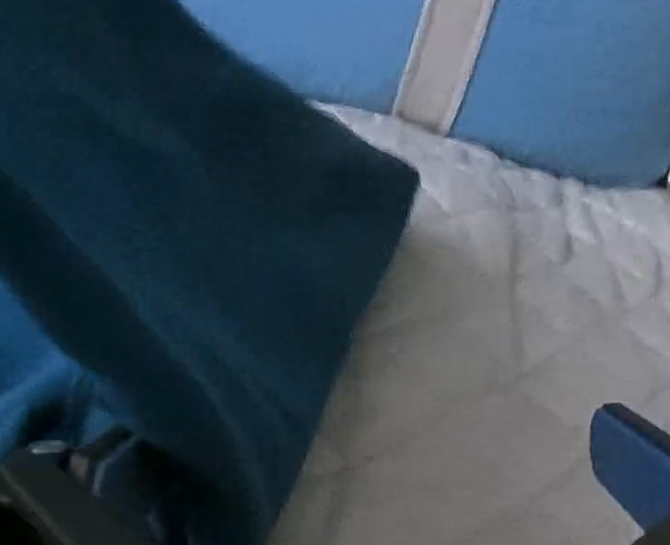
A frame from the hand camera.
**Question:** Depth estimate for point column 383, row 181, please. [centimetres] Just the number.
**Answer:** 25.8

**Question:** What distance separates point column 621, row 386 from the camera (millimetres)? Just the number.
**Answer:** 284

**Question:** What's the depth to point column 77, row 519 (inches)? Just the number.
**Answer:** 3.0

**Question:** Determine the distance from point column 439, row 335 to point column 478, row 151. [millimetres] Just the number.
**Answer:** 190

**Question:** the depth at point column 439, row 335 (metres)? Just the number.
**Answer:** 0.280

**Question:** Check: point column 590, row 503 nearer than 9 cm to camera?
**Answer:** No

